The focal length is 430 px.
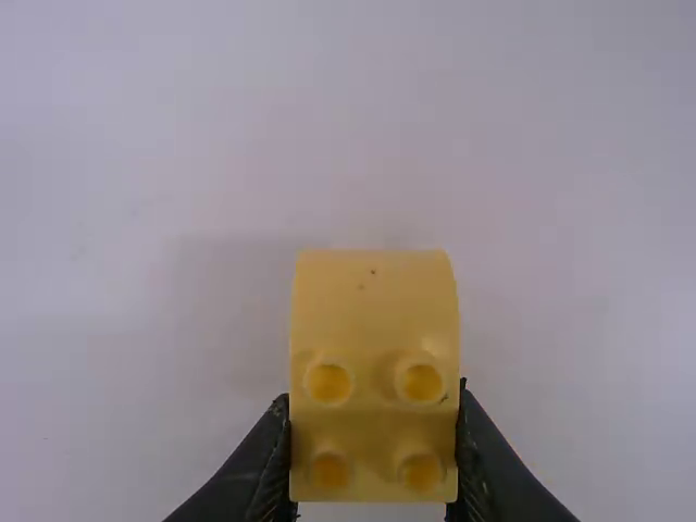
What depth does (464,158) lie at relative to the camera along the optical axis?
0.127 metres

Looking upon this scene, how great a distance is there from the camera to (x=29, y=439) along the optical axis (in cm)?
13.1

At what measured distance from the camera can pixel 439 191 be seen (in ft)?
0.418

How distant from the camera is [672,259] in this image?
0.407 ft

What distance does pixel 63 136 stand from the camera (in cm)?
13.3

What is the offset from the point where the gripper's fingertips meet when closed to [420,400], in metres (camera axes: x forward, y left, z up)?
(-0.015, -0.011, 0.009)

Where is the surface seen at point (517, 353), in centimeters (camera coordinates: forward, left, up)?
(12.5, -4.7, -2.6)

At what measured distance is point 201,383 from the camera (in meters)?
0.129

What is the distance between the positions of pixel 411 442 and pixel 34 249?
5.11 inches

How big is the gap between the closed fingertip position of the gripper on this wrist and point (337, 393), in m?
0.019

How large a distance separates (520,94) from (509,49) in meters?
0.014

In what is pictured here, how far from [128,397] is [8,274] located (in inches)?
2.16

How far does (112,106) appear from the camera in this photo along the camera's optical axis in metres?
0.132

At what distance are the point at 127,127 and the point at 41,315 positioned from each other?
65mm

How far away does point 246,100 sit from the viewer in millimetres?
130

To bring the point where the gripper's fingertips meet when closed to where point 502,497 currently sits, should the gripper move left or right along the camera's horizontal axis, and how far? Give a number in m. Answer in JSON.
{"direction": "right", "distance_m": 0.019}

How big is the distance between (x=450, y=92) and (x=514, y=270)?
0.057 meters

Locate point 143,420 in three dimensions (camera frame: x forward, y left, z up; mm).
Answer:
(130, 66, -48)

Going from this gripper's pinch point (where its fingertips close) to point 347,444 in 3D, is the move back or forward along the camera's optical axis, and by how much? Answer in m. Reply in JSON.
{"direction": "back", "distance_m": 0.026}

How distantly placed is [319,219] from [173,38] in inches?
2.89

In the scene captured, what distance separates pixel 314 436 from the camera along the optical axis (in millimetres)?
79

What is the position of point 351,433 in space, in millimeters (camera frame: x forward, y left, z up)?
(73, 1, -29)
